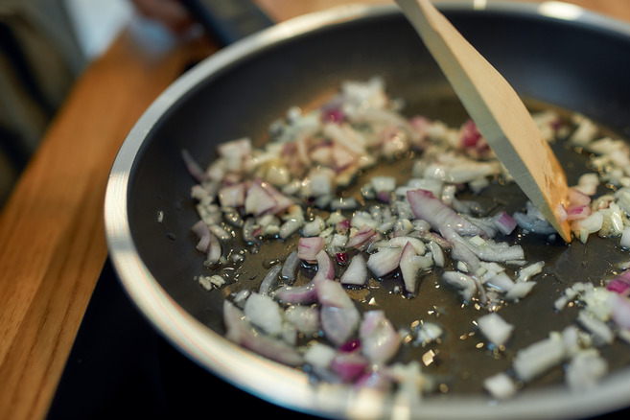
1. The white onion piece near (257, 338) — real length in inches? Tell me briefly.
1.4 in.
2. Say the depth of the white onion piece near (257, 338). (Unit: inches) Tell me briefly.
About 11.0 in.
